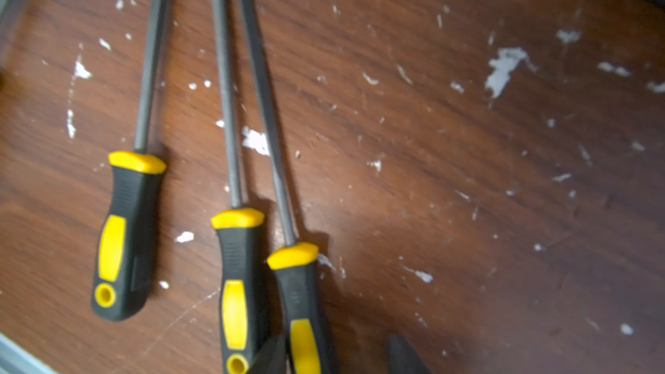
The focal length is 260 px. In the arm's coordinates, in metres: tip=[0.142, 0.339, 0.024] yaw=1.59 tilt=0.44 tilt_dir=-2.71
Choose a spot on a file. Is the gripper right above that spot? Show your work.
File: at (303, 312)
Going straight down, the gripper lands at: (332, 355)
Gap right in the picture: about -0.009 m
Gap up in the picture: about 0.016 m
Picture right, in the arm's axes = (cos(yaw), sin(yaw)) = (cos(1.59), sin(1.59)) = (-0.019, 1.000)
Picture up, in the arm's axes = (-sin(yaw), cos(yaw)) = (-1.000, -0.019)
Move = gap right * picture right + gap up * picture up = -0.009 * (-0.019, 1.000) + 0.016 * (-1.000, -0.019) = (-0.016, -0.009) m
Goal = tip + move = (0.142, 0.339) + (-0.016, -0.009) = (0.126, 0.330) m
Distance to move = sqrt((-0.016)^2 + (-0.009)^2) = 0.018 m
Lined up (within 0.02 m)? 0.018 < 0.02, so yes
